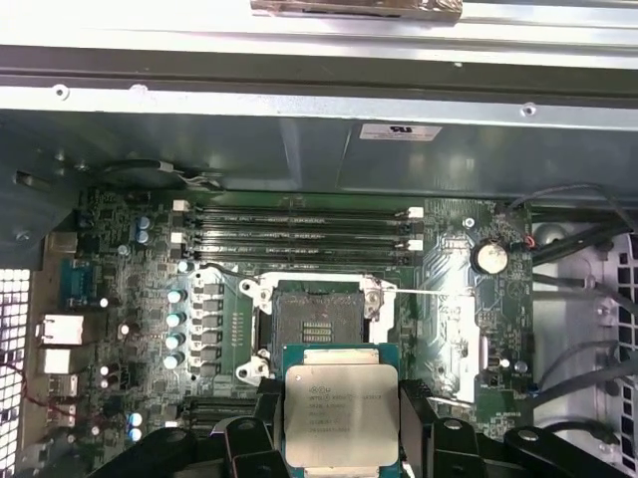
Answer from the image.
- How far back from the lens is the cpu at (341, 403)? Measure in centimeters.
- 14.3 centimeters
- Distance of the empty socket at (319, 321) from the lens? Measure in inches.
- 10.1 inches
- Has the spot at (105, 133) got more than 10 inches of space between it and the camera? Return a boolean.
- False
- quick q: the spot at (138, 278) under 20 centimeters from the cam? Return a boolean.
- False
